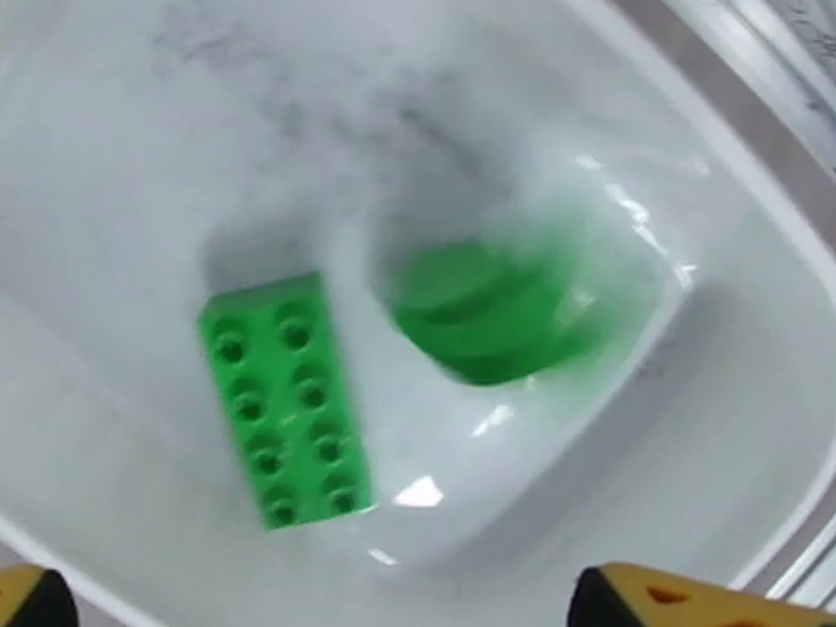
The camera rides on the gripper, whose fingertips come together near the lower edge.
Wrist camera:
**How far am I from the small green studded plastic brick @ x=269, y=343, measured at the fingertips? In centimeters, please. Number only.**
9.0

